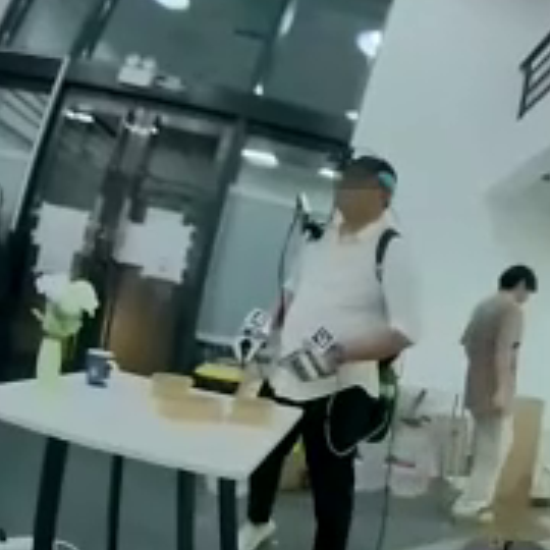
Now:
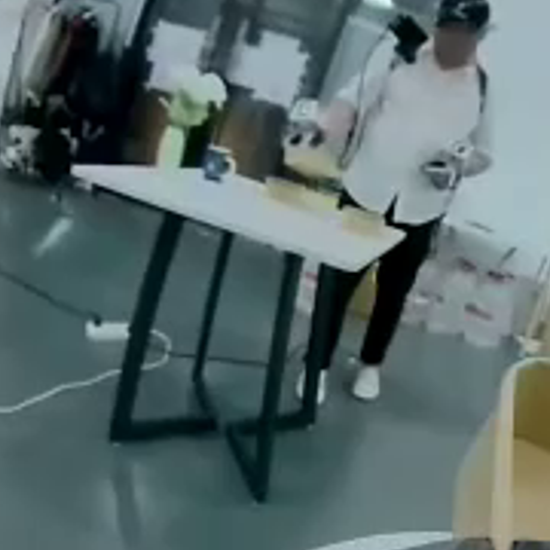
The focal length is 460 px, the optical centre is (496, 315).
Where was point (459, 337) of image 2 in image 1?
[385, 491]
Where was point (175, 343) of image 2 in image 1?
out of view
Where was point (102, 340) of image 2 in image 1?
out of view
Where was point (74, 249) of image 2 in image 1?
out of view
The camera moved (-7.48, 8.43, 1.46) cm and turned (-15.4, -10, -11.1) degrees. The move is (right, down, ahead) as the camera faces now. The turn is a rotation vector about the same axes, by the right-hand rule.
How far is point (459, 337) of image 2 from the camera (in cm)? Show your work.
Same point in image 1: (385, 491)
Lens distortion: too large to triangulate
Depth ≈ 312.3 cm
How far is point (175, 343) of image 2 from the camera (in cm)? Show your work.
Same point in image 1: out of view, so can't triangulate
Depth ≈ 164.3 cm
